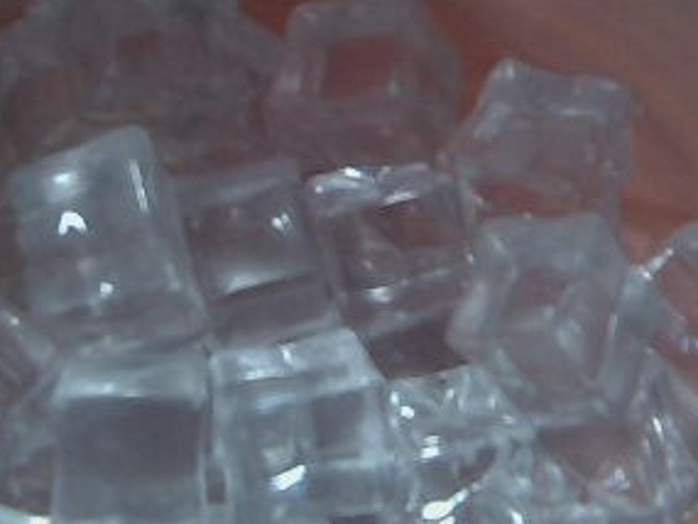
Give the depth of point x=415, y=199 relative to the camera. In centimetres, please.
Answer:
17.3
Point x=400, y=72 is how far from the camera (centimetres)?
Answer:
17.1
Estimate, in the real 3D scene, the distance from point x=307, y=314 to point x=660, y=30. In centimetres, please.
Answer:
6.4
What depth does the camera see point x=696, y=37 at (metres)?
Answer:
0.145
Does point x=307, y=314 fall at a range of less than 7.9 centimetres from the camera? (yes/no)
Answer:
no
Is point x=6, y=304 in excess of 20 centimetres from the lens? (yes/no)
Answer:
no
